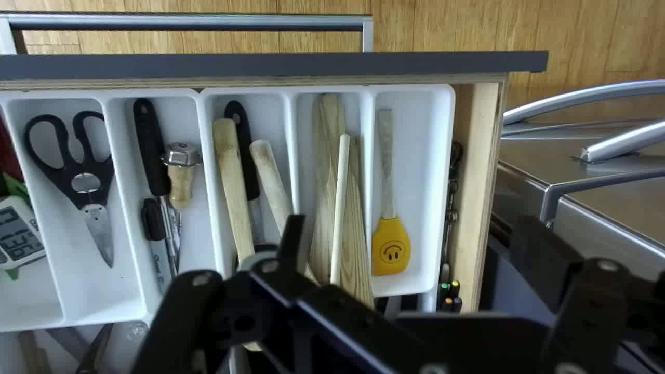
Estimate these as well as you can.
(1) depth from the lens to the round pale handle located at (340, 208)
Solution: roughly 45.8 cm
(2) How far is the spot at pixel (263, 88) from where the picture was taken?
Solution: roughly 38.7 cm
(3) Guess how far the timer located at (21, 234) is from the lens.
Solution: roughly 43.9 cm
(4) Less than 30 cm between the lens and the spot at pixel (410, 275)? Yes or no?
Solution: no
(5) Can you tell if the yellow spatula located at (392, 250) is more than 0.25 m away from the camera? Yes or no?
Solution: yes
